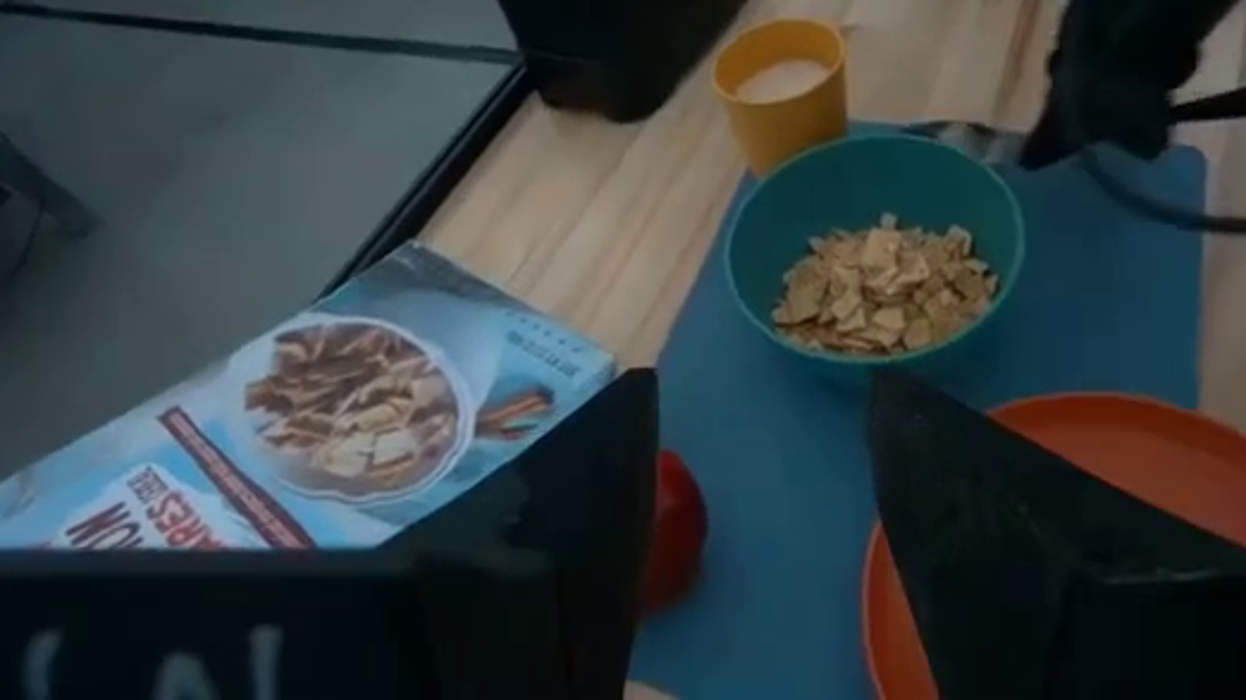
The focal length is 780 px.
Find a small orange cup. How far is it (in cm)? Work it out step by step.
Position in the image: (781, 87)
Opposite edges: (728, 115), (843, 61)
Apparent span = sqrt((843 - 728)^2 + (115 - 61)^2) = 127 px
Actual span ≈ 7.8 cm
Distance from the camera = focal length * actual span / apparent span = 780 * 7.8 / 127 = 47.9 cm
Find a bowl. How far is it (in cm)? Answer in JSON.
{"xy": [867, 175], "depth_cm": 46.2}
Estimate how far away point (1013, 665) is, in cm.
6.8
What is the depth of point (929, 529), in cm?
8.4
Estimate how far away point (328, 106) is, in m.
2.574
